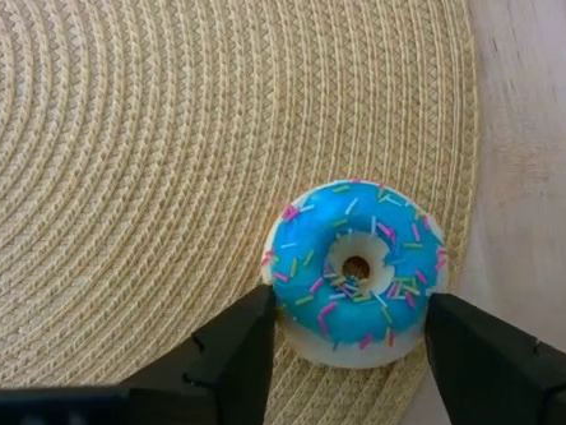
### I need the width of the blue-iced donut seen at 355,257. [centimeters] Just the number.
4.4

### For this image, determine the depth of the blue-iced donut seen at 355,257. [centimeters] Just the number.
11.1

